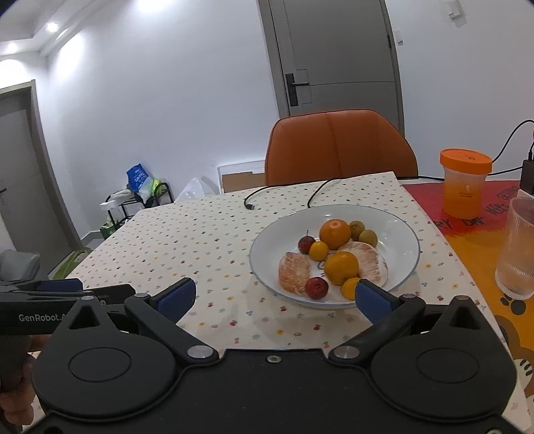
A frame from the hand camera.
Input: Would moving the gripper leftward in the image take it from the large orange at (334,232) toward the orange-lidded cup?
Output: No.
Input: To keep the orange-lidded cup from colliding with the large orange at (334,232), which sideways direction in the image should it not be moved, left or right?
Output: Left.
